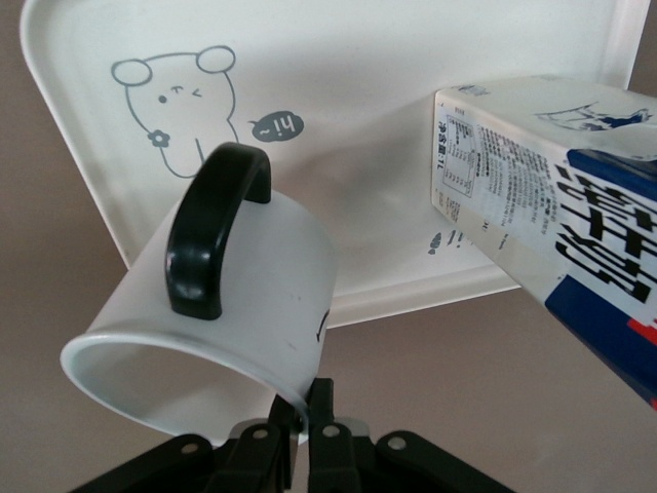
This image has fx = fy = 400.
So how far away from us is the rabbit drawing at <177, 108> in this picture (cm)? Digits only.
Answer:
20.3
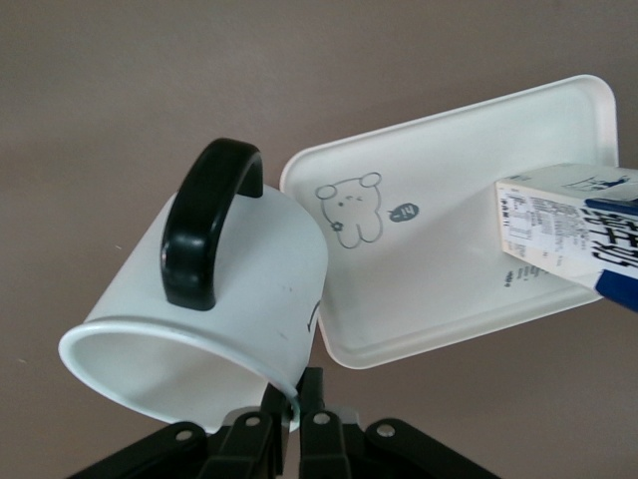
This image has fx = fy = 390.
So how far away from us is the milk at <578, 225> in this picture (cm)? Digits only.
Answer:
27.7
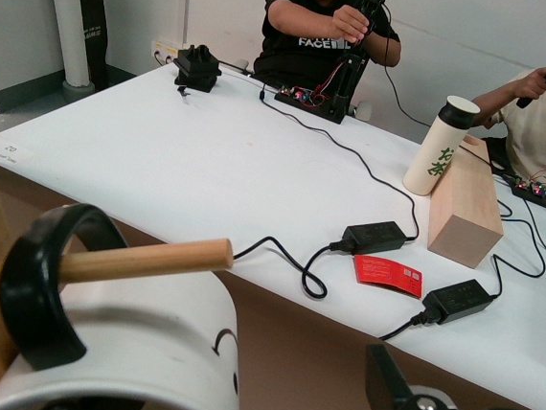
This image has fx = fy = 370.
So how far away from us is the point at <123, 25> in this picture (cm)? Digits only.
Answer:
212.7
